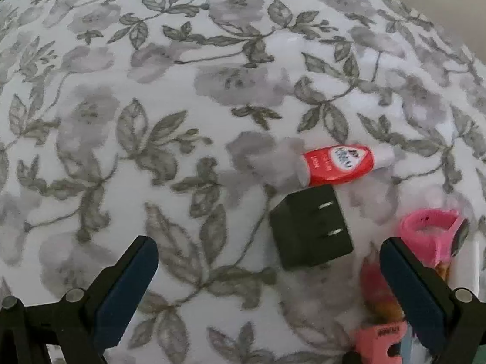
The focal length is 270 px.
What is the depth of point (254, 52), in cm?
22.9
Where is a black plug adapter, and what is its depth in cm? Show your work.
Position in the image: (308, 224)
Edges: (297, 191), (320, 264)
Size in pixels = √((320 − 297)² + (264 − 191)²) = 77 px
Physical size ≈ 3.8 cm
Depth = focal length × physical size / size in pixels = 270 × 3.8 / 77 = 13.3 cm
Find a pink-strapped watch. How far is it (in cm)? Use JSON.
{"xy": [431, 245], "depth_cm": 13.1}
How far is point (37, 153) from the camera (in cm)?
16.7
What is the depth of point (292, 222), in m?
0.128
